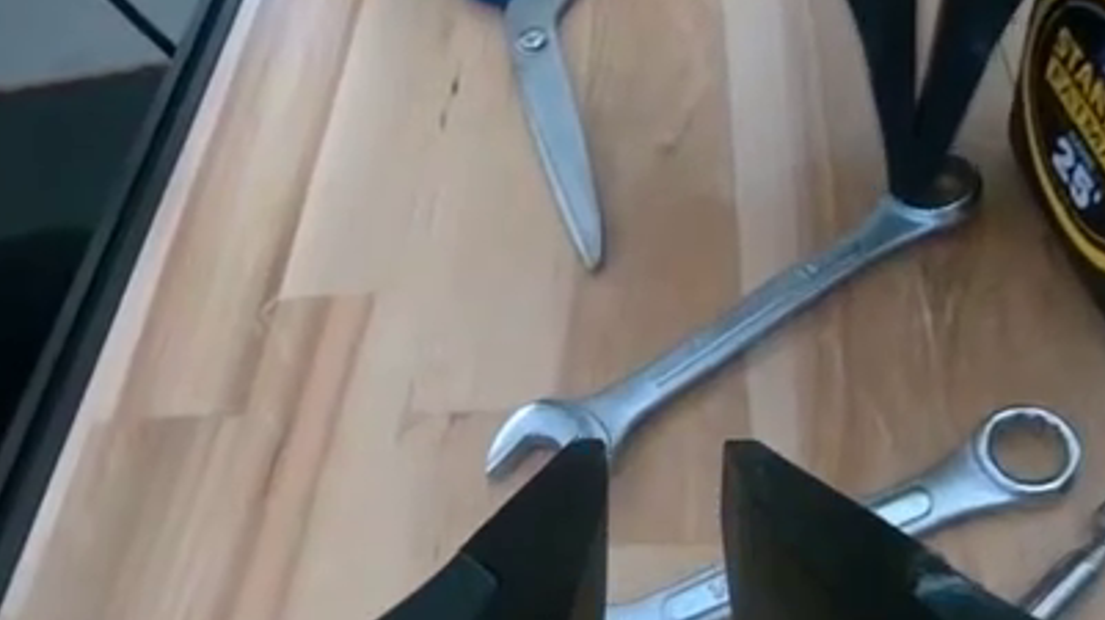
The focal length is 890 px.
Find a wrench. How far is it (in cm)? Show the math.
Pixel: (828, 271)
Endpoints: (492, 475), (979, 195)
Span in pixels = √((979 − 492)² + (475 − 195)²) = 562 px
Physical span ≈ 14.2 cm
Depth = focal length × physical span / span in pixels = 890 × 14.2 / 562 = 22.5 cm
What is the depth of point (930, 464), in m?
0.194
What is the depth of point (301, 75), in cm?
31.3
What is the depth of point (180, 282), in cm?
26.7
